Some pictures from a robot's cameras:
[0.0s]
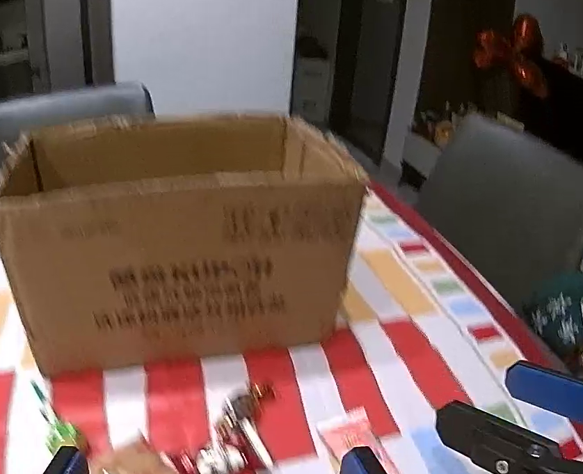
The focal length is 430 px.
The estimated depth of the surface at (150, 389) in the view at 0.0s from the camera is 28.3 cm.
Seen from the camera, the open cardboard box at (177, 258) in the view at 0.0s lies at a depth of 25.4 cm.
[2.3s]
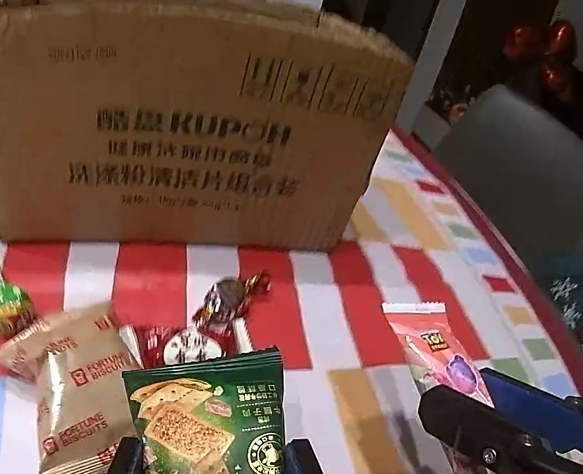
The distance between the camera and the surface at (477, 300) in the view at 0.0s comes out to 44.8 cm.
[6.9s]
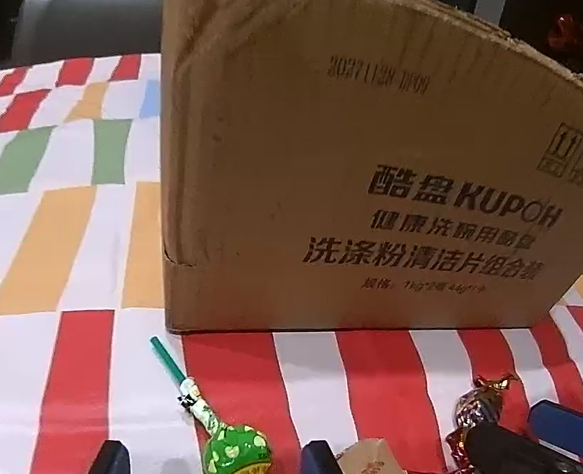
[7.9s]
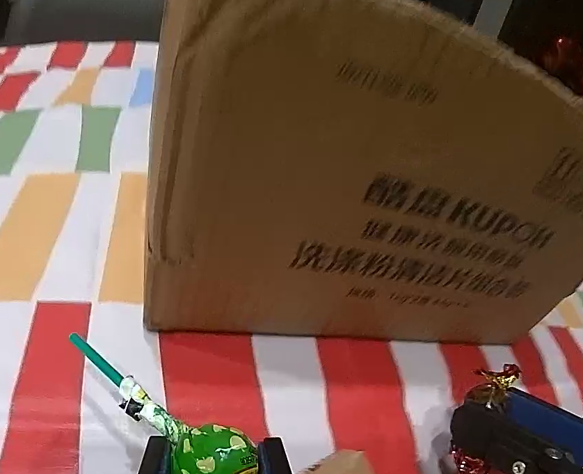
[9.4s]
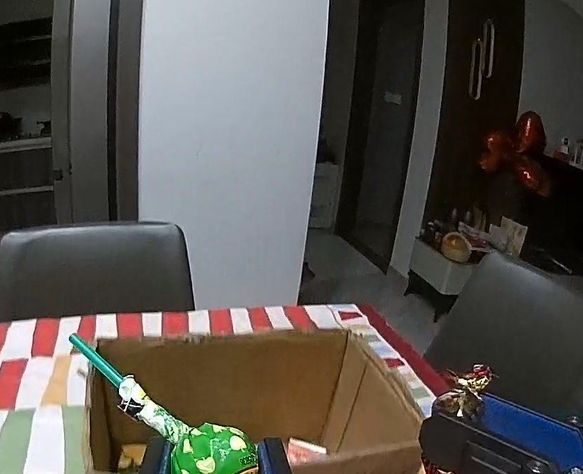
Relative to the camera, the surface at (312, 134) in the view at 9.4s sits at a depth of 147.0 cm.
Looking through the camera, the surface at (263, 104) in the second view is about 22.2 cm away.
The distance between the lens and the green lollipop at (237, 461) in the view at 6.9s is 12.5 cm.
